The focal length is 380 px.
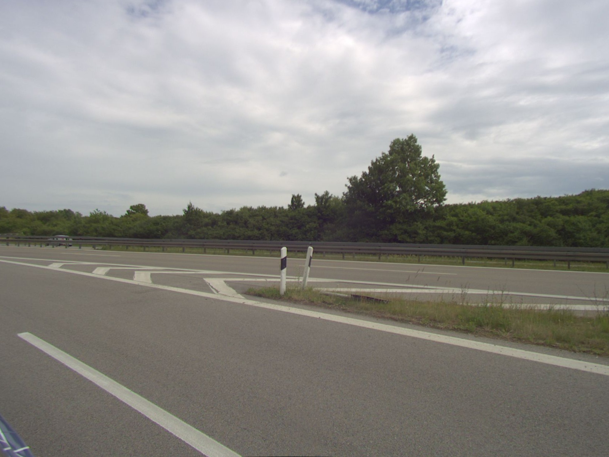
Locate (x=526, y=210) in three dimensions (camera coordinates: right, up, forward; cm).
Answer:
(2041, 166, 3562)

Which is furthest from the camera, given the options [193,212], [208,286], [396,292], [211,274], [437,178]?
[193,212]

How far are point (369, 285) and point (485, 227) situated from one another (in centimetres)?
2794

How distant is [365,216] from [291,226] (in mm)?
9009

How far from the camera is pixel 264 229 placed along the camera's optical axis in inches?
1808

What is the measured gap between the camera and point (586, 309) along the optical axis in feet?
23.3

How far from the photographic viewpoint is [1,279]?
37.4 feet

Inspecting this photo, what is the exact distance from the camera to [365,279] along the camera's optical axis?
11.4 m

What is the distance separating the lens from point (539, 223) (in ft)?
109

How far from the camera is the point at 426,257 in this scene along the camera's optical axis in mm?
21175

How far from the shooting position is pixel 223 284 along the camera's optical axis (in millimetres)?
10155

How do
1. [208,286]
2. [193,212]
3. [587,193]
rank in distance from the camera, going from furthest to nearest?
1. [193,212]
2. [587,193]
3. [208,286]

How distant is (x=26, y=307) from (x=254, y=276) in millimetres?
6286

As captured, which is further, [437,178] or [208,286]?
[437,178]

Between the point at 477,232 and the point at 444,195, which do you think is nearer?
the point at 477,232

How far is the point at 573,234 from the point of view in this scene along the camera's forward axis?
101 feet

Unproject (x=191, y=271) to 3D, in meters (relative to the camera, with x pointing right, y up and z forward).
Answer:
(-4.09, -1.53, 13.64)

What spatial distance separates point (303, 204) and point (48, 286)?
39.7 metres

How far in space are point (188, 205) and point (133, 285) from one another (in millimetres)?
44146

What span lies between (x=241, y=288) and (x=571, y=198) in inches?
1449

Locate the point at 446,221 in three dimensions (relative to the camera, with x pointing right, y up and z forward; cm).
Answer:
(1354, 63, 3671)

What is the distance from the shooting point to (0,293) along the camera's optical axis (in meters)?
8.84
